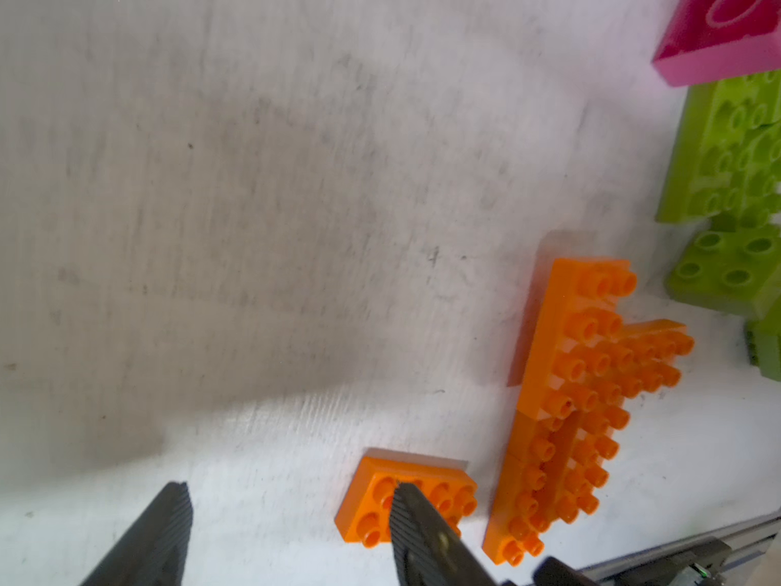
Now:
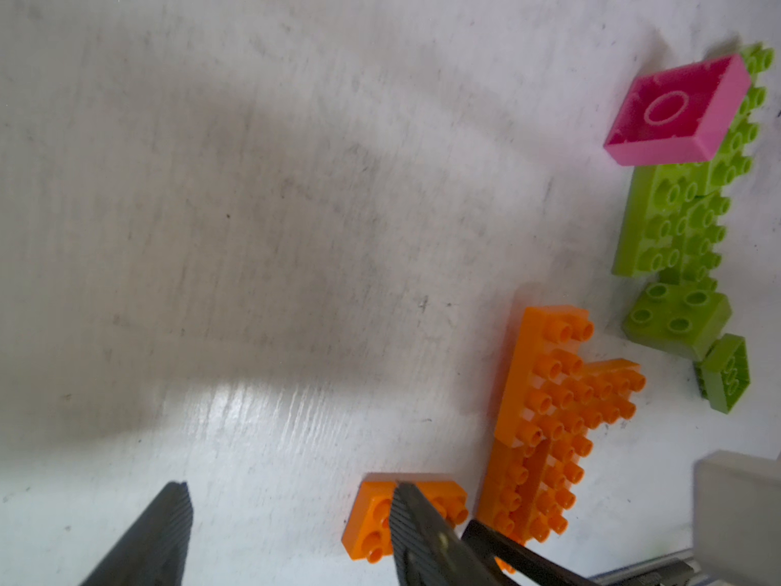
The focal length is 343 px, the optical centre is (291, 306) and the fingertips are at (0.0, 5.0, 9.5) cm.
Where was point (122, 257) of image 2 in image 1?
[61, 197]
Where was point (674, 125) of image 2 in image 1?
[745, 24]
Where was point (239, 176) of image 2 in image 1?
[201, 95]
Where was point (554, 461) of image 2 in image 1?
[585, 435]
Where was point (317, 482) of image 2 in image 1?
[315, 461]
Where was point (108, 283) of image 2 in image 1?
[47, 229]
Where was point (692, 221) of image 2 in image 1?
[756, 154]
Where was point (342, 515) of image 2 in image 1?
[344, 496]
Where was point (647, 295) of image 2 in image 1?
[696, 246]
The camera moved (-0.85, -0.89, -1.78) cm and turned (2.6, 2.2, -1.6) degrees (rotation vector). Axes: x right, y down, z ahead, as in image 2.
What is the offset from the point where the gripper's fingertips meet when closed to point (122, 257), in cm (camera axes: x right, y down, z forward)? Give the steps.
Match in image 1: (61, 197)
Lens distortion: small
Without the rotation = (61, 197) rotated by (-2.6, -2.2, 1.6) degrees = (48, 205)
Parallax in x = 48 - 122 = -74 px
Pixels from centre = 48 - 291 = -243 px
Depth = (focal length * move right - pixels from centre * move ahead) / parallax = (343 * (-0.85) - (-243) * (-1.78)) / (-74) = (-291.55 - 432.54) / (-74) = -724.09 / (-74) = 9.8 cm
Right of the camera = (x - centre x) * depth / focal length = (122 - 291) * 9.8 / 343 = -4.8 cm
Down from the camera = (y - centre y) * depth / focal length = (257 - 306) * 9.8 / 343 = -1.4 cm
From the fingertips = (right, down, depth) - fingertips = (-4.8, -1.4, 9.8) - (0.0, 5.0, 9.5) = (-4.8, -6.4, 0.3) cm
Would the fingertips close on that exact spot? no
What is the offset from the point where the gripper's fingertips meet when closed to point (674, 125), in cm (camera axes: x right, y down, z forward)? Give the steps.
Match in image 1: (745, 24)
Lens distortion: small
Without the rotation = (745, 24) rotated by (-2.6, -2.2, 1.6) degrees = (703, 73)
Parallax in y = 73 - 125 = -52 px
Pixels from centre = 73 - 306 = -233 px
Depth = (focal length * move down - pixels from centre * move ahead) / parallax = (343 * (-0.89) - (-233) * (-1.78)) / (-52) = (-305.27 - 414.74) / (-52) = -720.01 / (-52) = 13.8 cm
Right of the camera: about 15.4 cm
Down from the camera: about -6.8 cm
From the fingertips = (right, down, depth) - fingertips = (15.4, -6.8, 13.8) - (0.0, 5.0, 9.5) = (15.4, -11.8, 4.3) cm
Would the fingertips close on that exact spot? no
